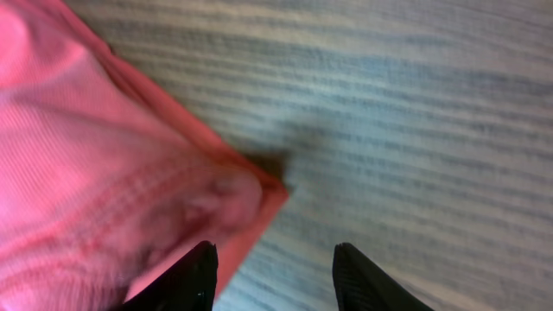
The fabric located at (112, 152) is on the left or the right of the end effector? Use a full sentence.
Relative to the gripper, the fabric located at (112, 152) is on the left.
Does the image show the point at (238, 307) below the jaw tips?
Yes.
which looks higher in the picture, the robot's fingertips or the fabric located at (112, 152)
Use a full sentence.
In the picture, the fabric located at (112, 152) appears higher than the robot's fingertips.
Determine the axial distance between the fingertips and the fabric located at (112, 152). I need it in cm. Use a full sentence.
The forward offset of the fabric located at (112, 152) from the gripper's fingertips along the gripper's pointing direction is 6.1 centimetres.
